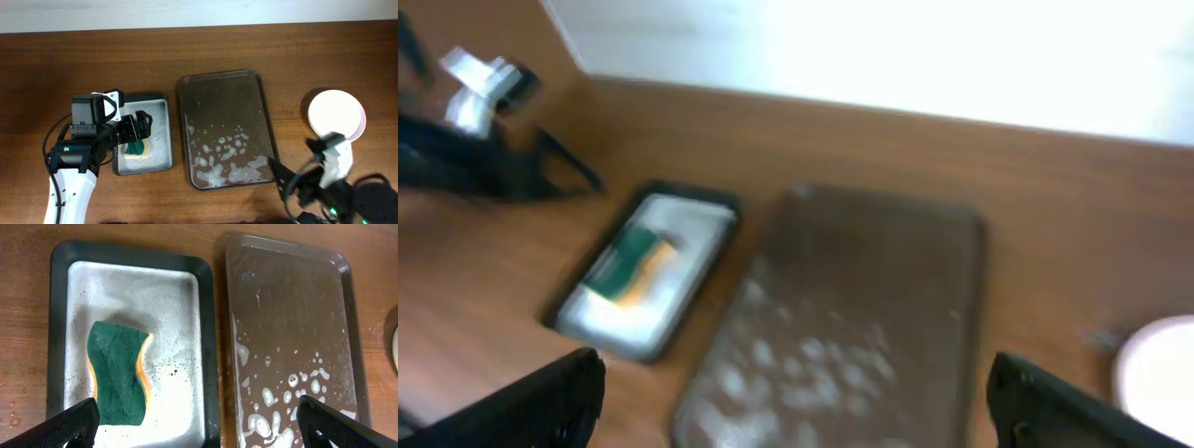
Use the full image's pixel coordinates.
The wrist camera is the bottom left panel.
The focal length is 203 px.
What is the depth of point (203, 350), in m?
0.30
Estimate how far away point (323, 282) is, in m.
0.41
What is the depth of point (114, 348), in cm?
23.0
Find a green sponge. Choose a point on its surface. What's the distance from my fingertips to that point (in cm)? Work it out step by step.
Where the fingertips would meet: at (197, 407), depth ≈ 9.5 cm
Green sponge: at (118, 373), depth ≈ 22.8 cm
Forward = object depth − fingertip depth = 22.8 − 9.5 = 13.3 cm
Right of the fingertips ≈ -9.1 cm
Down from the fingertips ≈ 0.8 cm
Distance = √(forward² + right² + down²) = √(13.3² + (-9.1)² + 0.8²) = 16.1 cm
